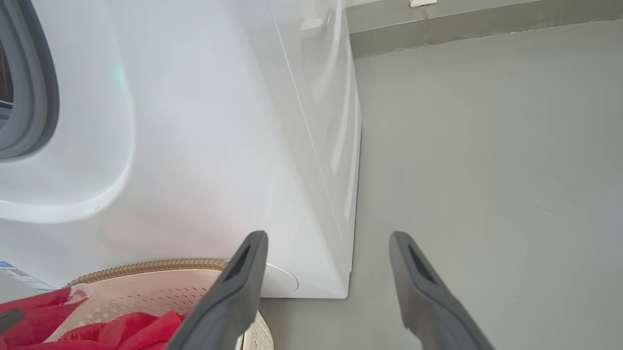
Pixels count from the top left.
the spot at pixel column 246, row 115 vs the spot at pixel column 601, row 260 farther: the spot at pixel column 601, row 260
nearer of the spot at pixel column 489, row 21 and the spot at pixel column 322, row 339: the spot at pixel column 322, row 339
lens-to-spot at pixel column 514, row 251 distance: 39.4 cm
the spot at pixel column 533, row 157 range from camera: 50.5 cm
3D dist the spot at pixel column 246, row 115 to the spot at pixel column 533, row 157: 50.6 cm
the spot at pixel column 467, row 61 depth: 77.9 cm
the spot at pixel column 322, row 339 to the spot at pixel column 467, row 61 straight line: 72.5 cm
